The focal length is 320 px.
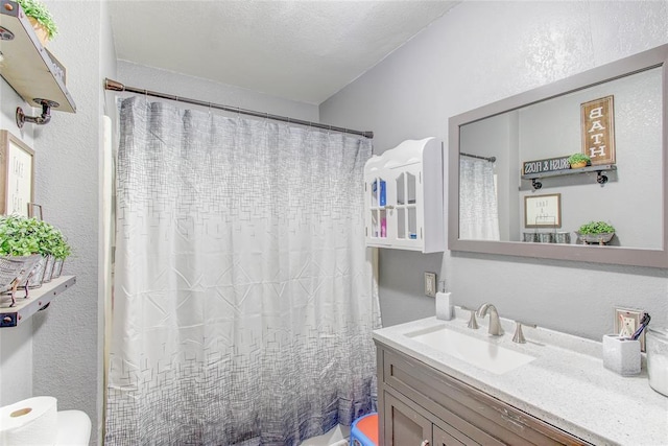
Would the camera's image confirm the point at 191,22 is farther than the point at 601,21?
Yes

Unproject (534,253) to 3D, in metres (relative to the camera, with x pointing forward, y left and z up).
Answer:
(1.32, -0.84, -0.13)

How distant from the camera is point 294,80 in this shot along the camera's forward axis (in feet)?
8.01

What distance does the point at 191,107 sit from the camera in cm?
235

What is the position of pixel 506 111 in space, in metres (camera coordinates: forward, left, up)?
(1.44, -0.78, 0.51)

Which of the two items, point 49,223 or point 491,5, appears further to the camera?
point 491,5

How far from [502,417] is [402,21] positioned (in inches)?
74.2

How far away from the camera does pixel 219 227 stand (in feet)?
5.68

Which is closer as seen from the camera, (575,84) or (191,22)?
(575,84)

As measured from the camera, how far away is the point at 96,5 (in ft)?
3.89

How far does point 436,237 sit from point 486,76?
822 millimetres

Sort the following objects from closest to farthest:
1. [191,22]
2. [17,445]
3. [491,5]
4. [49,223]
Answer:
[17,445] → [49,223] → [491,5] → [191,22]

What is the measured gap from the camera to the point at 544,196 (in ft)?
4.27

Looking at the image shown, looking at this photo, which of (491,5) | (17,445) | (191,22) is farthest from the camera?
(191,22)

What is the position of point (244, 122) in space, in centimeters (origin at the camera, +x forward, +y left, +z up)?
(183, 51, 58)

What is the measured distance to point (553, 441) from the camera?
825 millimetres

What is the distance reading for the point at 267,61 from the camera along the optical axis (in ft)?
7.06

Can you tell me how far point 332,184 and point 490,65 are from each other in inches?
42.3

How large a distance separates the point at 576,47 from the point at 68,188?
6.42 ft

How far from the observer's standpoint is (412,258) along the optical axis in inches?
76.9

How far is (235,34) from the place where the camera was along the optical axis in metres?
1.87

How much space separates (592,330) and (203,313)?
5.64 feet

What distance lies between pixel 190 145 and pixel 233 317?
952 mm
